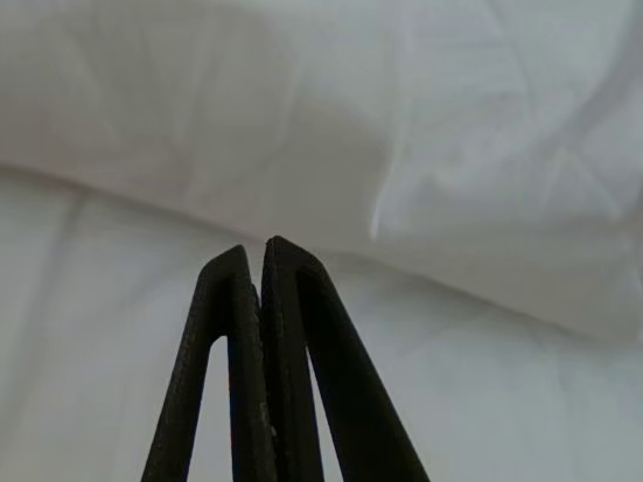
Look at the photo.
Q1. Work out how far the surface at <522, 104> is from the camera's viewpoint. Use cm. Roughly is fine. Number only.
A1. 25

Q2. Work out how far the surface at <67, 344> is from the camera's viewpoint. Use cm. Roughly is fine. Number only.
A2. 26

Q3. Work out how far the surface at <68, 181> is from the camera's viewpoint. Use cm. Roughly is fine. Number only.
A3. 29

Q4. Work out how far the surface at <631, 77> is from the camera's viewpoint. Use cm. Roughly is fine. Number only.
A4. 26

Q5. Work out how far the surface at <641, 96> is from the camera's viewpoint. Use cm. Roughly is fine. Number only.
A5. 25

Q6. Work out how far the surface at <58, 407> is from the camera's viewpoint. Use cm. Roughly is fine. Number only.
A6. 25

